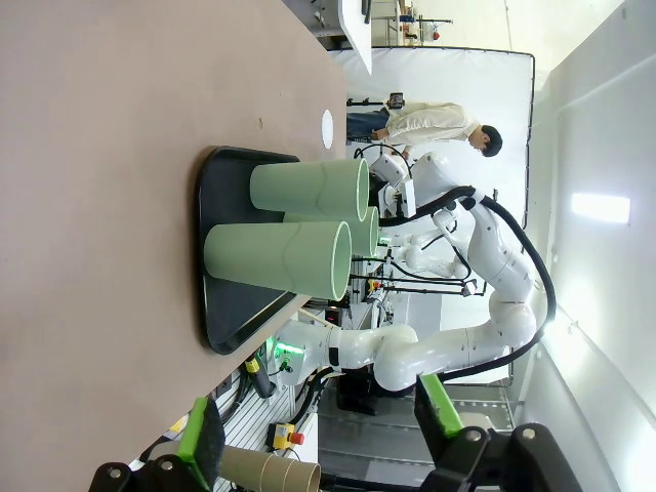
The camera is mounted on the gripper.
**Question:** If you measured from the camera, would point (85, 27) or point (187, 260) be closer? Tell me briefly.
**Answer:** Point (85, 27) sits closer.

**Question:** So how far is point (10, 219) from point (602, 369)? In inches, please. Tell me briefly.
**Answer:** It's about 147.4 inches.

**Question:** Camera-wise, point (10, 219) or point (602, 369), which is closer? Tell me briefly.
**Answer:** That's point (10, 219).

**Question:** Which is closer to where the photo was taken from, point (192, 353) or point (538, 22)? Tell me briefly.
**Answer:** Going with point (192, 353).

**Question:** Point (521, 139) is less than 270 inches from camera, true?
**Answer:** yes

